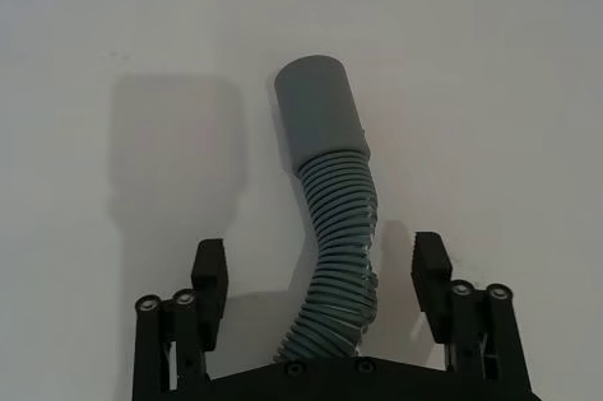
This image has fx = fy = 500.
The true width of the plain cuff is 2.8 cm.
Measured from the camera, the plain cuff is 18.2 cm away.
